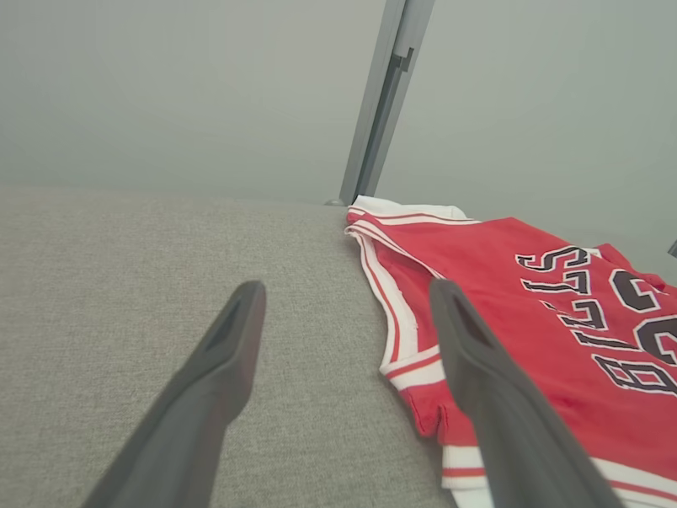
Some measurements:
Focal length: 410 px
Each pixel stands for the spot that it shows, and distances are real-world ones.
The segment joining pixel (x=555, y=120) and pixel (x=610, y=82) has a length of 11.9cm.
A string stretched from pixel (x=409, y=195) to pixel (x=274, y=403) would measure 62.9cm.
Measured from the camera, pixel (x=610, y=82) is 73.8cm away.
The camera is separated from pixel (x=356, y=457) by 18.2cm.
